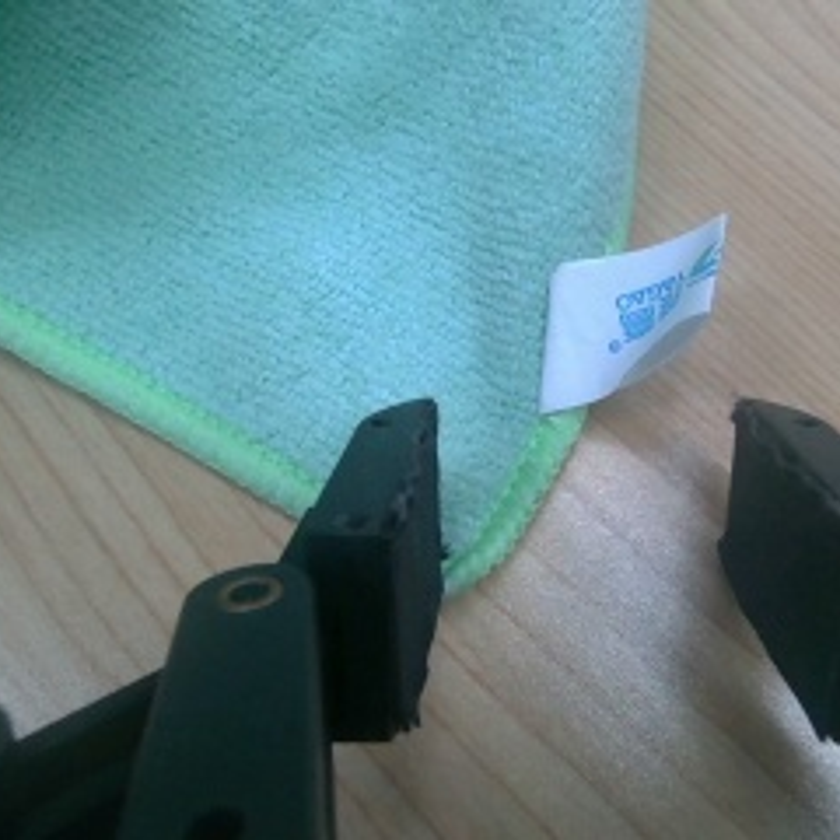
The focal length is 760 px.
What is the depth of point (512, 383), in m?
0.10
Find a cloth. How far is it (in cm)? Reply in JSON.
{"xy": [246, 201], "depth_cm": 11.5}
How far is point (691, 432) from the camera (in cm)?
11.7
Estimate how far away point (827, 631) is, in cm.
7.1
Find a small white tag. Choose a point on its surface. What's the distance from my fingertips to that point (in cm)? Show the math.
Where the fingertips would meet: pixel (580, 463), depth ≈ 11.2 cm
Small white tag: pixel (628, 299), depth ≈ 10.0 cm
Ahead = object depth − fingertip depth = 10.0 − 11.2 = -1.2 cm
Right of the fingertips ≈ 0.5 cm
Down from the fingertips ≈ -2.2 cm
Distance = √(ahead² + right² + down²) = √((-1.2)² + 0.5² + (-2.2)²) = 2.6 cm
